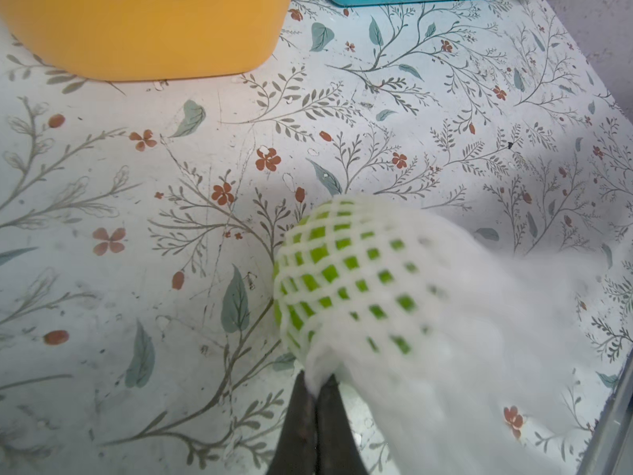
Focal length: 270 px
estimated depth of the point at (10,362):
4.1 inches
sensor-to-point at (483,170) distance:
9.1 inches
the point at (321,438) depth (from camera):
2.5 inches
